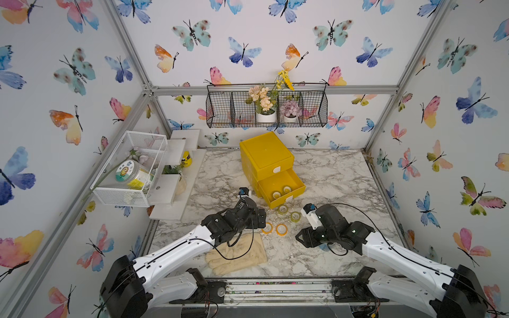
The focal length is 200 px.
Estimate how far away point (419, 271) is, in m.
0.451
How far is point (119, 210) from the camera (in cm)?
80.5
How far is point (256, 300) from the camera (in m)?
0.744
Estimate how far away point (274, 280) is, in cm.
78.8
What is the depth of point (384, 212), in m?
0.972
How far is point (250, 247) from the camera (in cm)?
86.5
